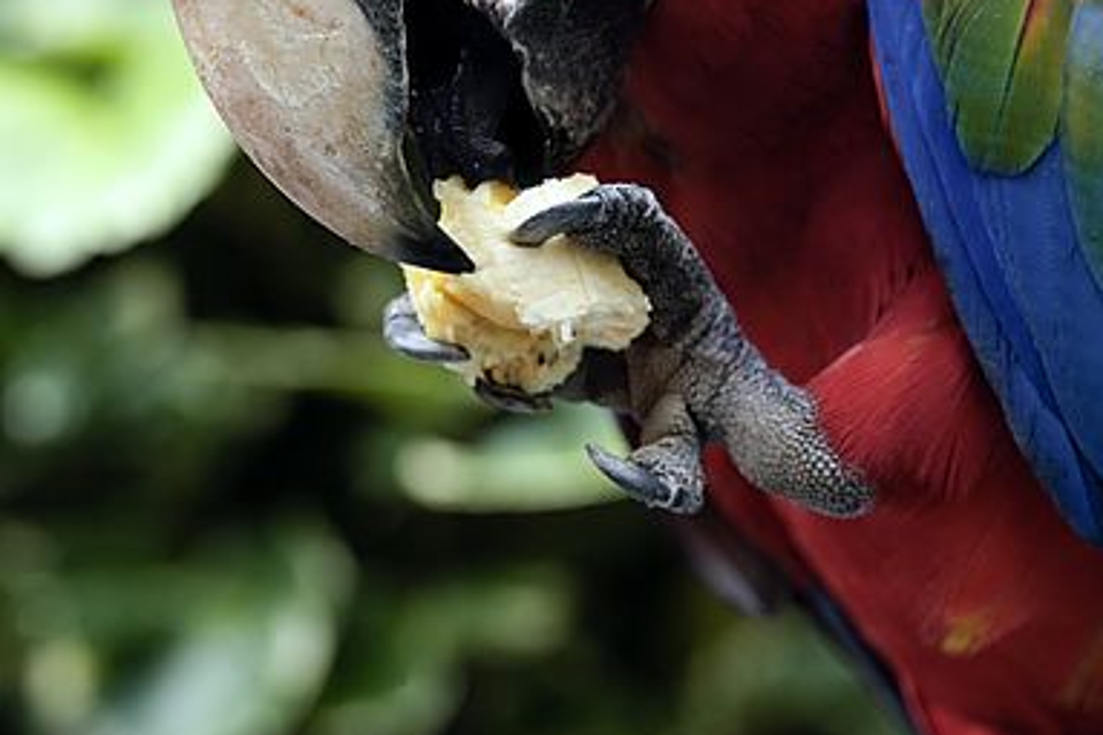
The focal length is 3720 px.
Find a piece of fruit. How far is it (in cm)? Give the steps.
Location: (522, 289)
Opposite edges: (442, 226), (626, 347)
Size in pixels = sqrt((626 - 442)^2 + (347 - 226)^2) = 220 px
Actual size: about 3.4 cm
Depth = focal length * actual size / size in pixels = 3720 * 3.4 / 220 = 57.5 cm
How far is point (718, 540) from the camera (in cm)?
73.5
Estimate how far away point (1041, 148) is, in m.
0.61
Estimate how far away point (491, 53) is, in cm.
58.5
